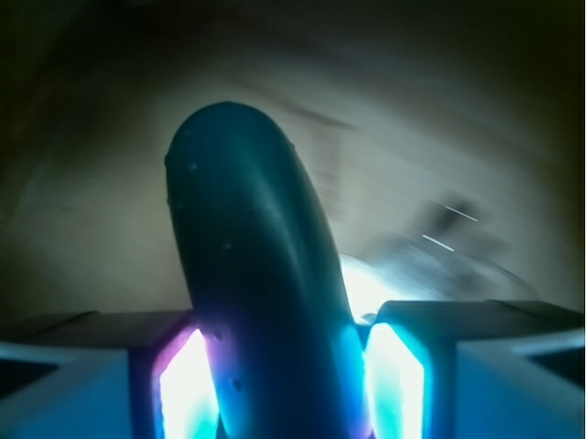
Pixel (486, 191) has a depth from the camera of 10.5 centimeters.
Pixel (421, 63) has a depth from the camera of 10.7 centimeters.
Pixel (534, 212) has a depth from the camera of 10.6 centimeters.
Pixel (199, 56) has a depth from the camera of 10.4 centimeters.
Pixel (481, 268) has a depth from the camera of 10.3 centimeters.
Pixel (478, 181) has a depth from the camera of 10.5 centimeters.
